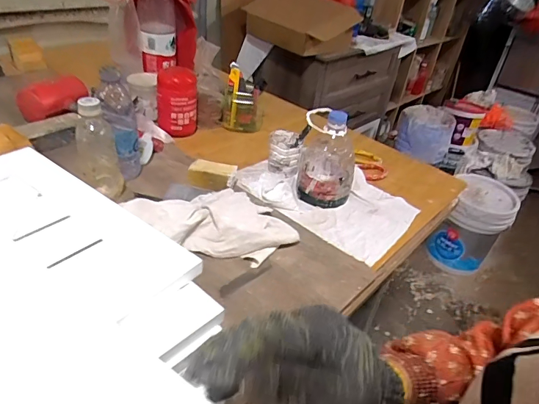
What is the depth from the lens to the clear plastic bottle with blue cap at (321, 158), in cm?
75.6
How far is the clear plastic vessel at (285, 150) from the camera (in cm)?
82.7
